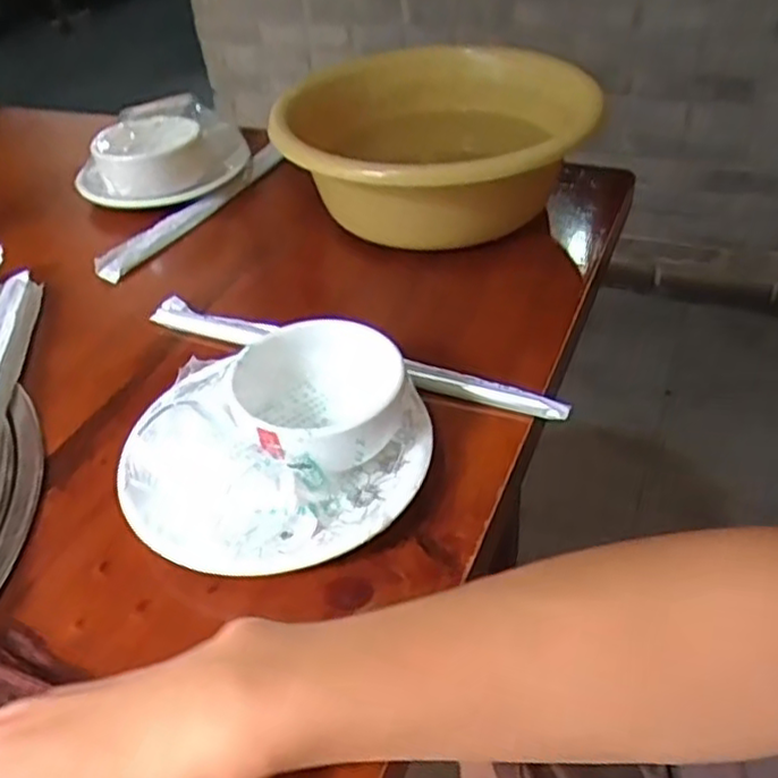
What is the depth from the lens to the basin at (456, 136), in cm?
60.9
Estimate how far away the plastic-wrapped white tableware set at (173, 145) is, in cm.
66.1
